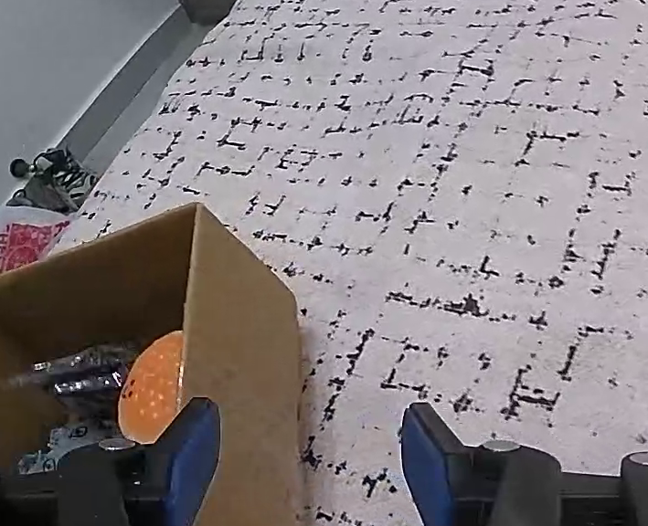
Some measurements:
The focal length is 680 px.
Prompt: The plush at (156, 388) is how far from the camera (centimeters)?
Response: Roughly 26.2 centimeters.

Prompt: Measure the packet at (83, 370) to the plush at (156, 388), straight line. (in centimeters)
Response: My estimate is 5.7 centimeters.

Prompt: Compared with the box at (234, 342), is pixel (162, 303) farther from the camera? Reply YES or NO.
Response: YES.

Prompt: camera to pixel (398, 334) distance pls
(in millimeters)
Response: Close to 313 millimeters.

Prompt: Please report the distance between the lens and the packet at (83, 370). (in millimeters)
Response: 298 millimeters from the camera.

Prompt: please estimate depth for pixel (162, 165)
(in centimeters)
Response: Looks like 46.7 centimeters.

